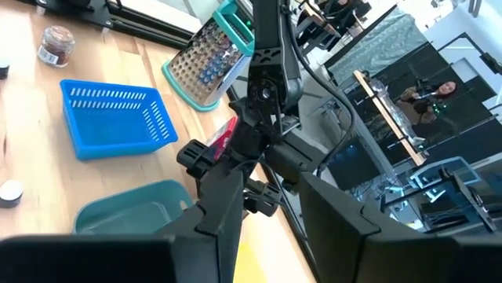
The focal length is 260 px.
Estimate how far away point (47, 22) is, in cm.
45.1
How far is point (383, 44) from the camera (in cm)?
428.7
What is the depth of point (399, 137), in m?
2.744
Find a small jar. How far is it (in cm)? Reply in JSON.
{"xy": [58, 40], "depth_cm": 38.4}
